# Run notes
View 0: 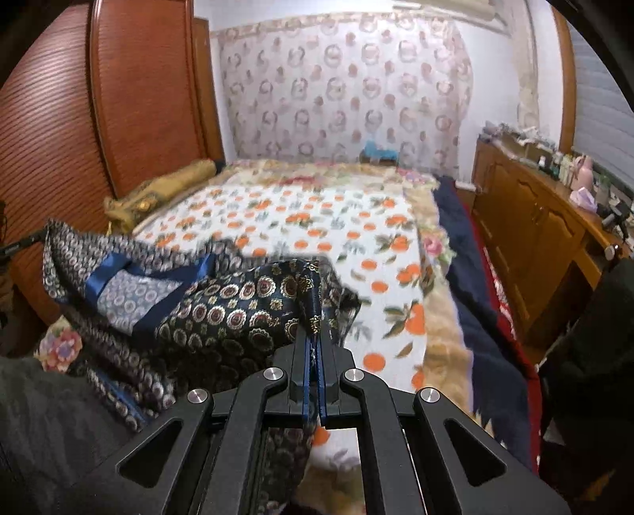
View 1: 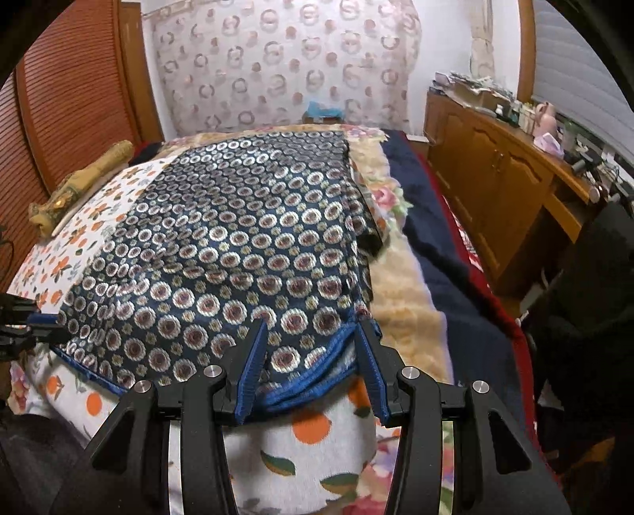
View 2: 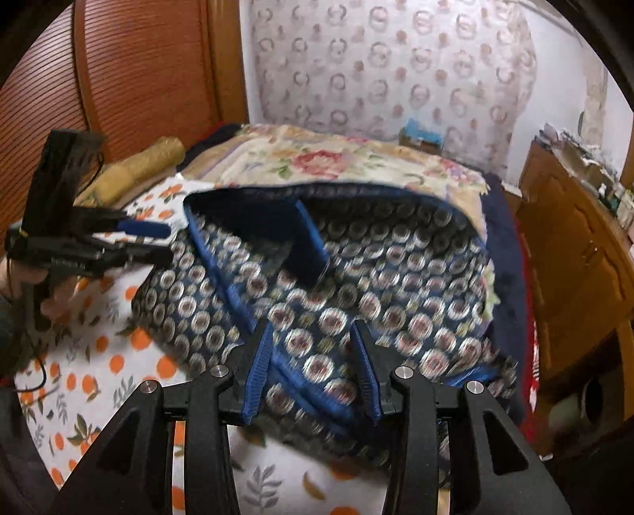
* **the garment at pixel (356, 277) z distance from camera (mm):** 174
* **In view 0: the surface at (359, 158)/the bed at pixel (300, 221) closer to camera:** bed at pixel (300, 221)
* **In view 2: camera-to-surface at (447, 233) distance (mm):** 183
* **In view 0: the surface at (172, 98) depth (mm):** 987
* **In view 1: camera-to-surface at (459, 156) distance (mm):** 1307
